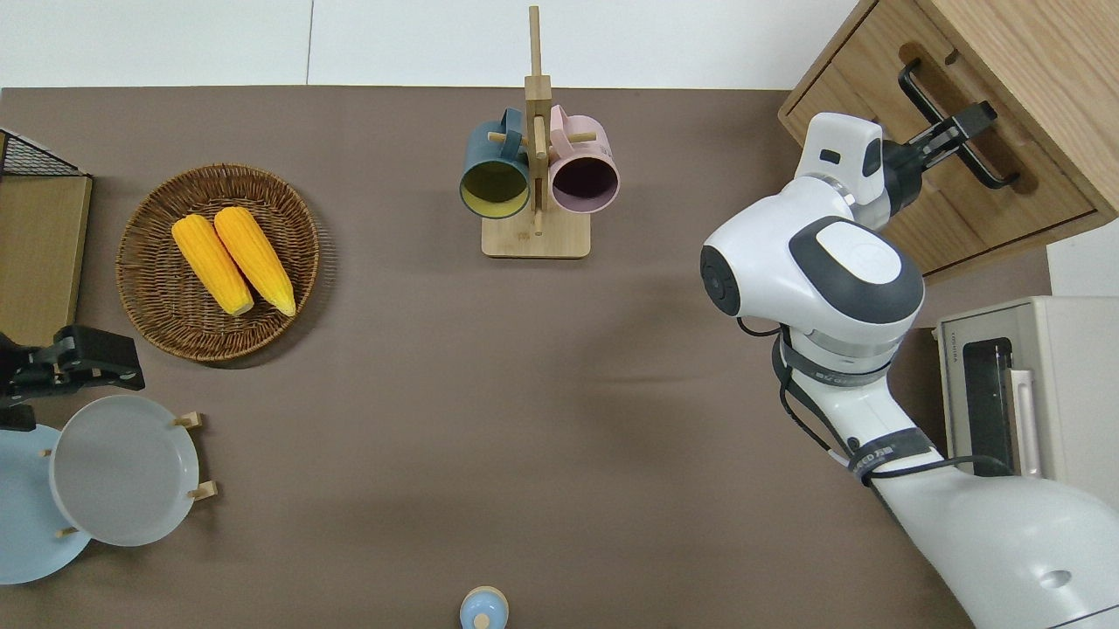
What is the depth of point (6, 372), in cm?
40.2
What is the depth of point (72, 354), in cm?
42.5
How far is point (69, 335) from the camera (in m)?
0.429
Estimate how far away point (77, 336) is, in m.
0.431
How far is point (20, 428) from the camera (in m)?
0.495
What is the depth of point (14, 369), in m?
0.407
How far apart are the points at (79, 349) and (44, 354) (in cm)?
2.4
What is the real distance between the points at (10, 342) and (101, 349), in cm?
5.1
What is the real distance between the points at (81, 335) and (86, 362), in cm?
1.9
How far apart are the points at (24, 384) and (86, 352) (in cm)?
5.0
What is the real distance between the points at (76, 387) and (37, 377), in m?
0.027
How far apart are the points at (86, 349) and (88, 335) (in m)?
0.012
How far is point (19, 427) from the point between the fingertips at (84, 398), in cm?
4.7
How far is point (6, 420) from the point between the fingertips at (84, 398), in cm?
5.1
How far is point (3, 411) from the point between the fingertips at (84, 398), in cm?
5.1
